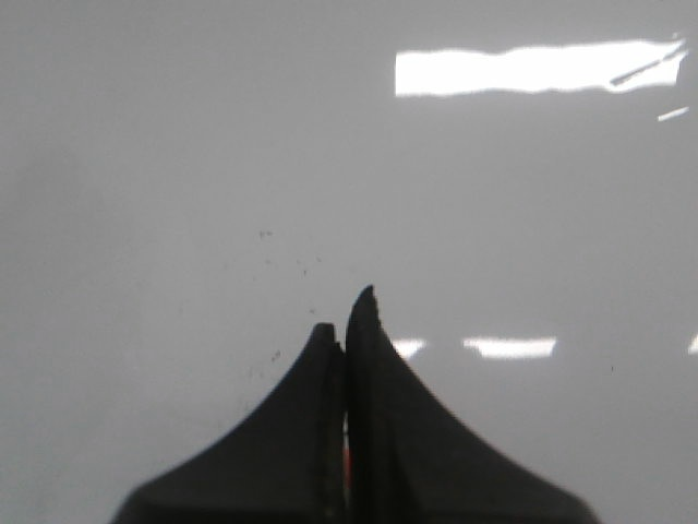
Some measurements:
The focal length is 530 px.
the spot at 95,296 distance from lens = 39.5 cm
the spot at 514,18 z-depth = 46.6 cm
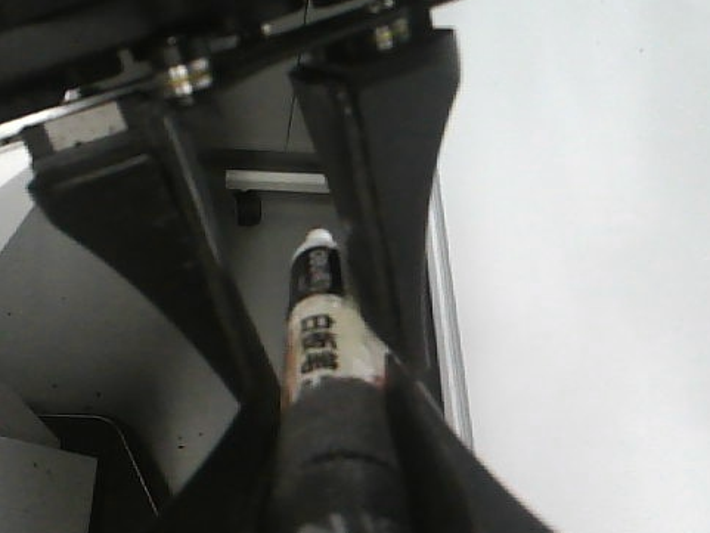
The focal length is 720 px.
the spot at 539,117 distance from lens = 44.6 cm
the spot at 549,111 z-depth = 44.1 cm
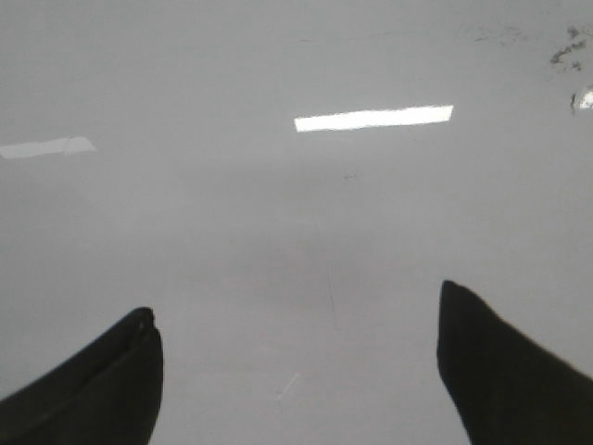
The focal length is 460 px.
the spot at 53,19 distance from lens = 35.5 cm
the spot at 94,45 z-depth = 35.4 cm
